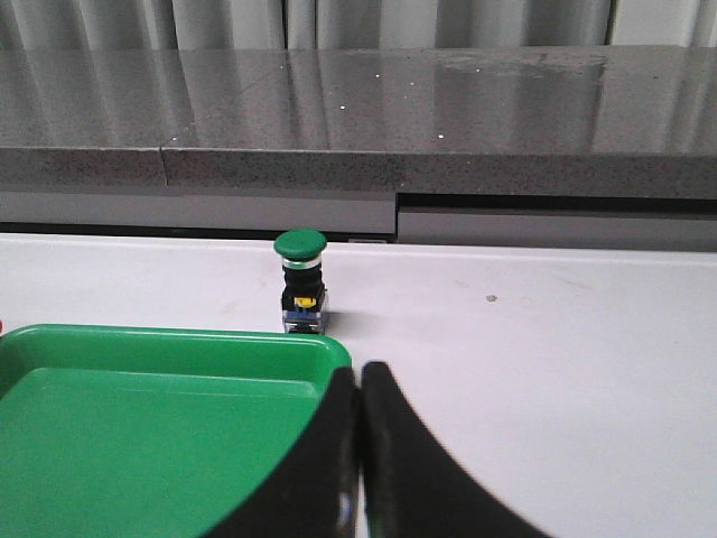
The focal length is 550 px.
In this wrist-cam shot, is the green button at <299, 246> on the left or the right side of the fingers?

Left.

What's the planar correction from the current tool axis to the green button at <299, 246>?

44 mm to the left / 59 mm down.

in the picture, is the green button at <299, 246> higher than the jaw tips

Yes.

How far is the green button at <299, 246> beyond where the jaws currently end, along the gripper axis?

About 269 mm.

